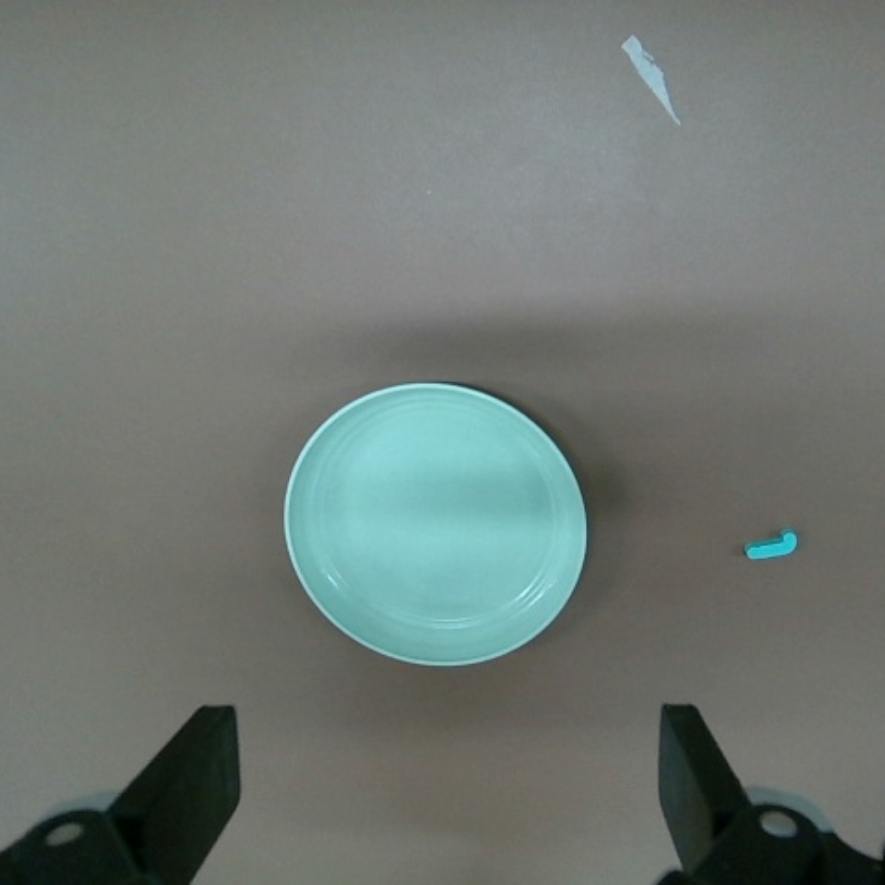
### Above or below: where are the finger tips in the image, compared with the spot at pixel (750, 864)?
above

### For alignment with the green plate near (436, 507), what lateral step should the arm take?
left by 3.1 cm

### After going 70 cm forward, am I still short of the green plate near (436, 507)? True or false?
false

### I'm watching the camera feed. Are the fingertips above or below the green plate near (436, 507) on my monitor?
below

